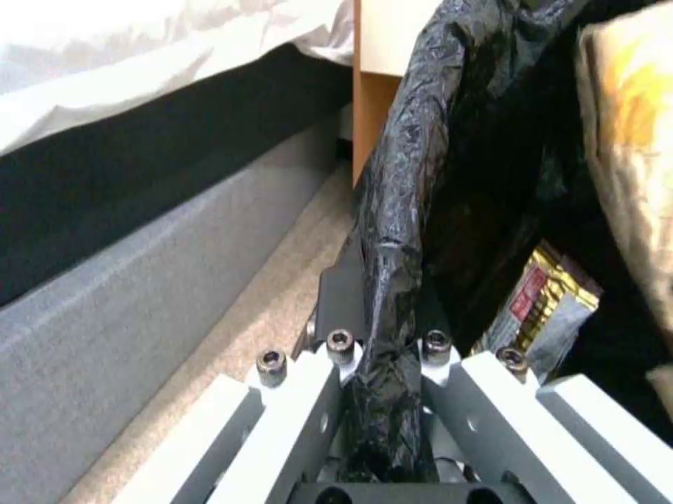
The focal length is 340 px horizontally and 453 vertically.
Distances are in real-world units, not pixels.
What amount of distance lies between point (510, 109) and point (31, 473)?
20.32 inches

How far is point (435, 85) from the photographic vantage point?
0.350 feet

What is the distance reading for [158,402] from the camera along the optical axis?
0.494 metres

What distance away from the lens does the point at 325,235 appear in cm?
78.7

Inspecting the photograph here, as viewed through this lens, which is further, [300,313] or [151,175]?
[300,313]

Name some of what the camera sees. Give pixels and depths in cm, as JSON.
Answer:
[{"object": "flat gold-and-dark bar wrapper", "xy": [544, 315], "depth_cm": 23.7}]

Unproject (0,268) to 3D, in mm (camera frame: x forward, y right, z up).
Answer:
(324, -322, -10)

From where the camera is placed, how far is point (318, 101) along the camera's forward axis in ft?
2.356

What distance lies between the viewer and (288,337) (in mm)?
578

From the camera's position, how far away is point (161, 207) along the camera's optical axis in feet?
1.514

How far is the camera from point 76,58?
29.6cm

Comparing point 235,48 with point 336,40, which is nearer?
point 235,48

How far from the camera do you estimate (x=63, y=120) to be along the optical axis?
30.4cm

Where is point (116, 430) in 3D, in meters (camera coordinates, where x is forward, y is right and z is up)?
(0.452, -0.296, -0.176)

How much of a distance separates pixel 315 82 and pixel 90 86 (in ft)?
1.438

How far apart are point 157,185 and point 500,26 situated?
0.437m

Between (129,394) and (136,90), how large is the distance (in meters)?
0.300

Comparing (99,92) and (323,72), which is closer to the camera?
(99,92)
